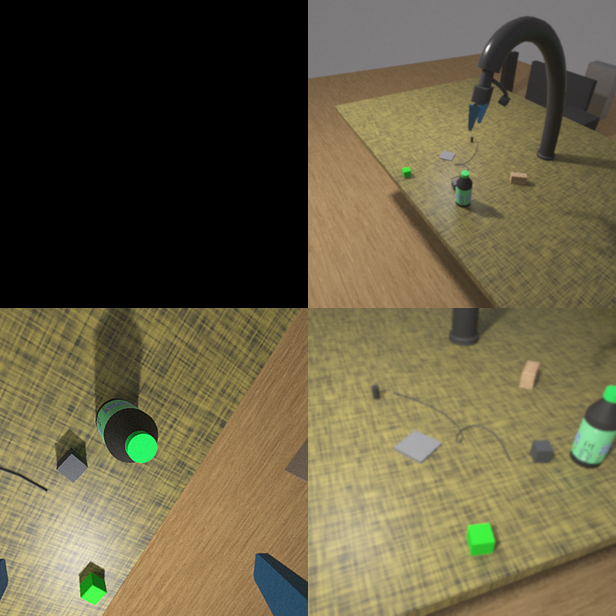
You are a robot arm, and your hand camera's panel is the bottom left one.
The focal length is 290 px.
My fingers reach the block at pixel [92, 588] once I move 6 centimetres left, 25 centimetres down and 30 centimetres forward.
To line the gripper up with the bottle at pixel [127, 431] in its own frame, it must move 3 centimetres up.
Distance from the claw tips to the cube at pixel [72, 465] is estimated at 29 centimetres.
Along where the gripper points, the separation between its tips and the bottle at pixel [127, 431] is 19 centimetres.
